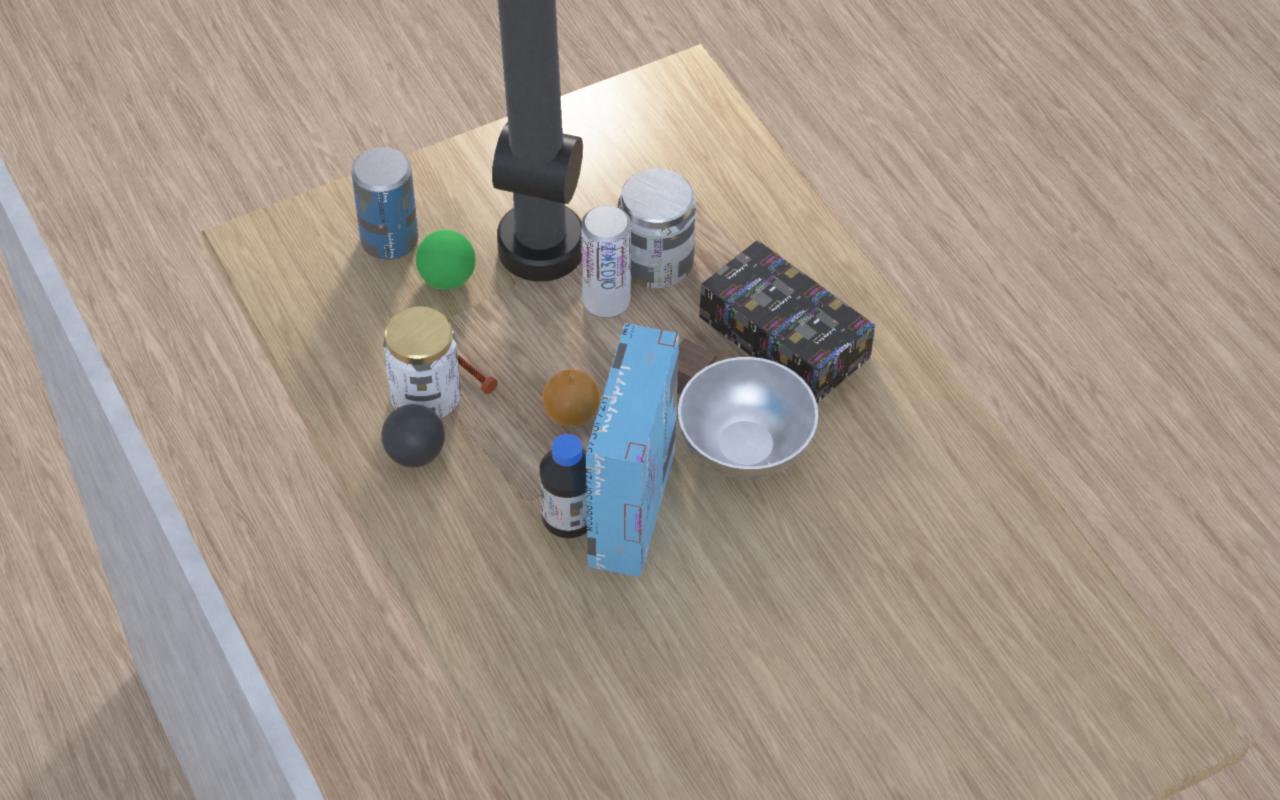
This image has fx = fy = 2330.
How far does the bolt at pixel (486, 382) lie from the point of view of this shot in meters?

2.50 m.

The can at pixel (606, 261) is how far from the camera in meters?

2.50 m.

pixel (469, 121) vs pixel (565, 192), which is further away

Pixel (469, 121).

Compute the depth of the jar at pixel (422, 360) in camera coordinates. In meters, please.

2.41 m.

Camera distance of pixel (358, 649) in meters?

3.28 m.

